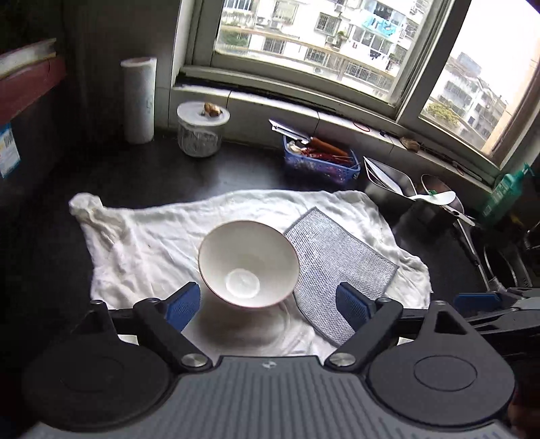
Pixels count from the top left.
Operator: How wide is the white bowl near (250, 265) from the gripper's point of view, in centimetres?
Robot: roughly 11.5 cm
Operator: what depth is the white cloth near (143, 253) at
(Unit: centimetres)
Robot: roughly 30.7 cm
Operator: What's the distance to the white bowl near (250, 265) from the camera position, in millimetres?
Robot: roughly 320 mm
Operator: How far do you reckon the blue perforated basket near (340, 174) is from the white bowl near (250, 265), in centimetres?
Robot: roughly 29.0 cm
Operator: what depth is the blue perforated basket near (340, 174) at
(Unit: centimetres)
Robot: roughly 49.6 cm
